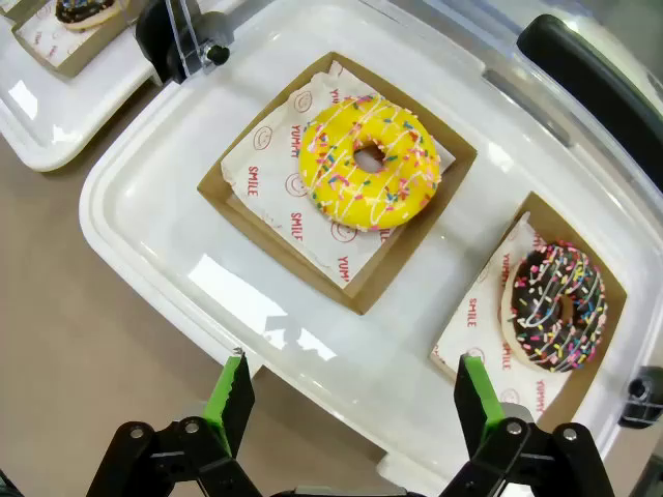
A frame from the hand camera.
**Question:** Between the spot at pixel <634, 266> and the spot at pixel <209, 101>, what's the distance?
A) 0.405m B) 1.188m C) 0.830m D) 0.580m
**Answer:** A)

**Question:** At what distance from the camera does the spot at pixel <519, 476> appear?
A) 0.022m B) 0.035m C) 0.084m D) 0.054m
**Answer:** C)

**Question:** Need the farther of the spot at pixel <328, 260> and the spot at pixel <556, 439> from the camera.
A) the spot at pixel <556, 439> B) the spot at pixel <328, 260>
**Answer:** B)

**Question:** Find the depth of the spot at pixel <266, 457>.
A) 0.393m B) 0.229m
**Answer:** B)

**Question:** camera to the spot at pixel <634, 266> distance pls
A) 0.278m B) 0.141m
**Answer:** A)

